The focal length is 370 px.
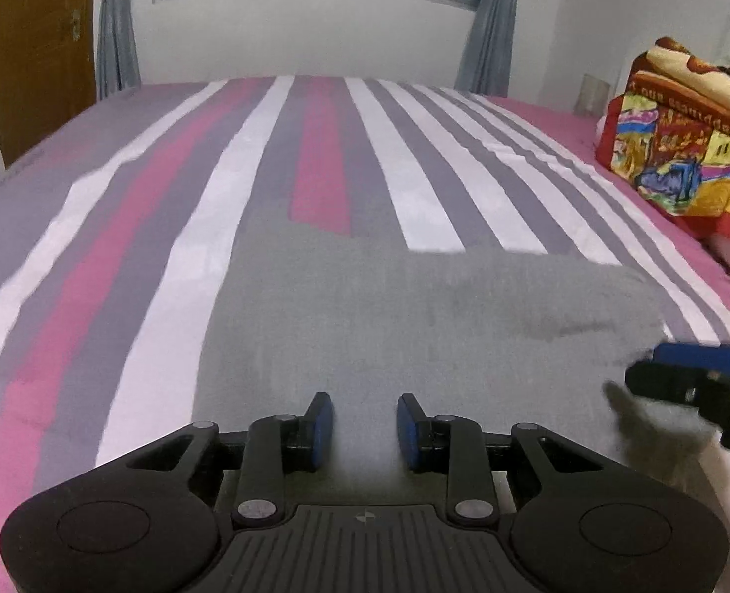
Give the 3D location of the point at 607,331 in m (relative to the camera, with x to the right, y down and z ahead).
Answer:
(0.147, 0.020, 0.189)

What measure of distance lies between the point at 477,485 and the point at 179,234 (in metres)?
0.33

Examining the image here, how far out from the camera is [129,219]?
322 millimetres

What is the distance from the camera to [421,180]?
432 mm

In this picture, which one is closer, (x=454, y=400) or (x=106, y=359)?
(x=454, y=400)

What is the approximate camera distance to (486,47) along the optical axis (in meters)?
1.50

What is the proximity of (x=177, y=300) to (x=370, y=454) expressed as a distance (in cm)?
18.6

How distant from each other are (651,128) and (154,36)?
2.04 meters

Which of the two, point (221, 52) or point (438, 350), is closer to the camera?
point (438, 350)

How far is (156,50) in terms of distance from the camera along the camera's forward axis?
1.33 meters

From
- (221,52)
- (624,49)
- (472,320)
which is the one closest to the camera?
(472,320)

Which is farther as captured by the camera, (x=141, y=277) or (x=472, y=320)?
(x=141, y=277)

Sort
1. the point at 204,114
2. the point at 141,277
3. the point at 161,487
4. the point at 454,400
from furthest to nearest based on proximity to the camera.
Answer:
the point at 204,114 > the point at 141,277 > the point at 454,400 > the point at 161,487

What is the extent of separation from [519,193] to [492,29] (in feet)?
5.37

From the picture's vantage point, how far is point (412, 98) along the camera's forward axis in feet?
2.73

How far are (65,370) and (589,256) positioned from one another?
1.607 feet

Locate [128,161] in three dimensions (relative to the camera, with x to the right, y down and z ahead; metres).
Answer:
(-0.344, -0.201, 0.434)

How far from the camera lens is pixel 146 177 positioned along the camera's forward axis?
1.291 feet

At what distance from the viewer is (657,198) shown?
560mm

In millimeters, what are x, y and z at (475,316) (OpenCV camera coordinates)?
(60, 10, 195)

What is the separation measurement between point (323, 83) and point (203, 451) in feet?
3.50

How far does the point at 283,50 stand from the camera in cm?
149.7

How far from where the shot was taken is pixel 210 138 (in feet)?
1.65
